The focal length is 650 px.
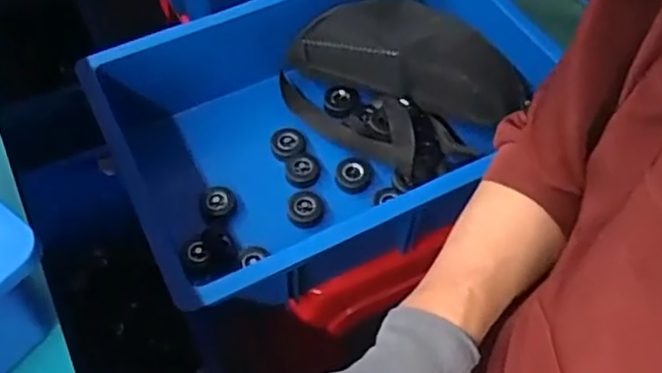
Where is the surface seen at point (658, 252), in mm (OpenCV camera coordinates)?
(121, 25, 245)

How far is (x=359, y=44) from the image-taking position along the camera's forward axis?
0.69m

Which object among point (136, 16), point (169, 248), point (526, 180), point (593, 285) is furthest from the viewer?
point (136, 16)

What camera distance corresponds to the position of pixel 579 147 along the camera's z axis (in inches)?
13.63

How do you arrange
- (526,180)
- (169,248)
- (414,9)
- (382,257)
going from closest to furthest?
(526,180), (169,248), (382,257), (414,9)

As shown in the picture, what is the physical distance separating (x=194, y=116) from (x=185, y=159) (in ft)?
0.20

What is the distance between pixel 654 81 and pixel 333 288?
41.3cm

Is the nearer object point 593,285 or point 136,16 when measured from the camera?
point 593,285

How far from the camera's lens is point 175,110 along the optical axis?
0.74 m

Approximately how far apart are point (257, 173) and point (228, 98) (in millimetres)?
126

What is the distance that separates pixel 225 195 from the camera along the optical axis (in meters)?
0.67

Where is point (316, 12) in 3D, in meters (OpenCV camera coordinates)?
(-0.018, -0.195, 0.736)

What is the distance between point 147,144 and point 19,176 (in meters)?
0.28

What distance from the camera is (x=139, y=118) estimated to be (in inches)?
28.26

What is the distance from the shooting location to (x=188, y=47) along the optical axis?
26.81 inches

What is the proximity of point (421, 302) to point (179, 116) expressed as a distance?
45.5cm

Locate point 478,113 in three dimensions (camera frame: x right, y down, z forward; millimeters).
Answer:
(154, -76, 689)

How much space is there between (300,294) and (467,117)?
0.26 meters

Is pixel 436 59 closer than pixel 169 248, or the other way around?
pixel 169 248

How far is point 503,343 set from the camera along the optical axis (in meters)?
0.38

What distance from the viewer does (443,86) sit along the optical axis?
673 millimetres

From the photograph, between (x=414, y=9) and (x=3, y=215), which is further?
(x=414, y=9)

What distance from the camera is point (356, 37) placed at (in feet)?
2.25
